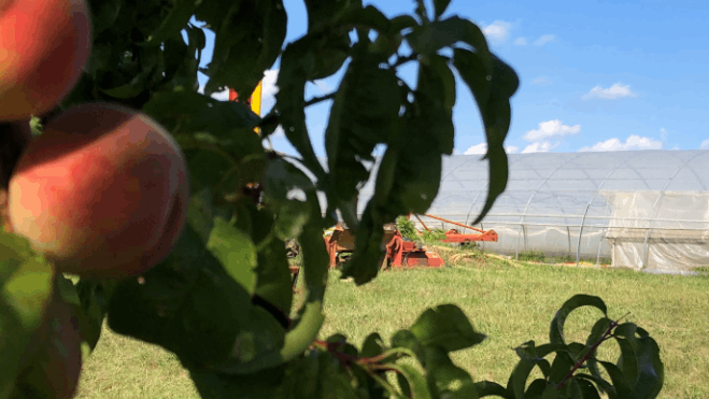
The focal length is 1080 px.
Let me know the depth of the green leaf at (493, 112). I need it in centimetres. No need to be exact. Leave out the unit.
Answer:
67
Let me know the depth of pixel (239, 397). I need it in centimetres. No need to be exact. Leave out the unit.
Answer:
65
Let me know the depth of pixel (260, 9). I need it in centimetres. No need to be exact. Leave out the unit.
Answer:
85
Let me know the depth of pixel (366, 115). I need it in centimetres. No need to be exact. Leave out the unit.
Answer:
67
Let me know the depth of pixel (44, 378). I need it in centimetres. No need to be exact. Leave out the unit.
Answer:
48
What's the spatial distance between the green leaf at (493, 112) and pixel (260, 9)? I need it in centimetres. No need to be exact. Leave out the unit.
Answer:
27
